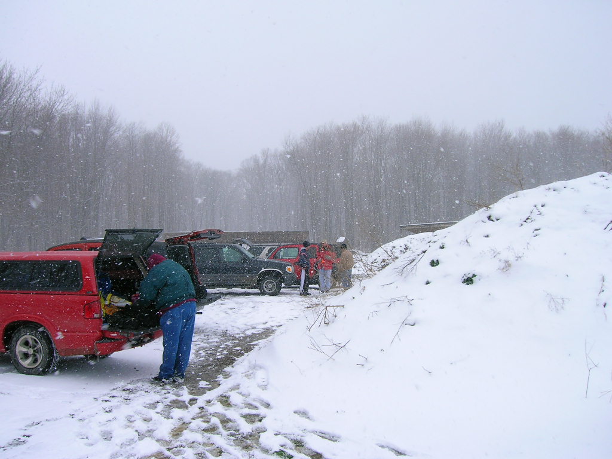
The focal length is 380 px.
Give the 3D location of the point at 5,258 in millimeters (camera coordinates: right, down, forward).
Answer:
(-4270, 412, 5426)

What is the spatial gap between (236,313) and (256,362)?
475 centimetres

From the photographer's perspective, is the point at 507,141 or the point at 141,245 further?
the point at 507,141

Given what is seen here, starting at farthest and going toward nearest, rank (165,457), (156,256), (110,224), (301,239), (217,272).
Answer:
(110,224) > (301,239) > (217,272) > (156,256) > (165,457)

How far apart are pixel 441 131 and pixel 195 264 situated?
138 ft

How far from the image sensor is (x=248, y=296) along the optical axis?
13.3m

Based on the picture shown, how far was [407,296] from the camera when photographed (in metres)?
5.29

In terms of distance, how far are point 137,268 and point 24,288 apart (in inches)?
63.5

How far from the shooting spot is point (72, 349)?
193 inches

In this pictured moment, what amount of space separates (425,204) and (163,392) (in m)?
41.5

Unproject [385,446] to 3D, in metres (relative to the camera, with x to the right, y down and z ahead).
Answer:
(0.68, 1.84, 3.24)

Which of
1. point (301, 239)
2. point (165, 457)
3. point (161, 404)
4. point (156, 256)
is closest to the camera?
point (165, 457)

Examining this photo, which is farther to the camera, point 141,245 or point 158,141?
point 158,141

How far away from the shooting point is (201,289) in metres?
8.05

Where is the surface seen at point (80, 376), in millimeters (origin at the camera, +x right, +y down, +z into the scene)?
(-3029, 1983, 5137)

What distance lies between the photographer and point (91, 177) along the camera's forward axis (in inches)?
1438

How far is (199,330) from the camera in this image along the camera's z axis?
27.8 feet

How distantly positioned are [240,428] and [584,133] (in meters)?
48.8

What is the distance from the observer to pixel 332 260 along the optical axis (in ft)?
38.2

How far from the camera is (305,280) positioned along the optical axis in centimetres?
1373

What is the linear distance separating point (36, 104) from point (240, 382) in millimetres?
28100

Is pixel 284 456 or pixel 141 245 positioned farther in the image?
pixel 141 245

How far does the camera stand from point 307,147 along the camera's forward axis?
45000 millimetres
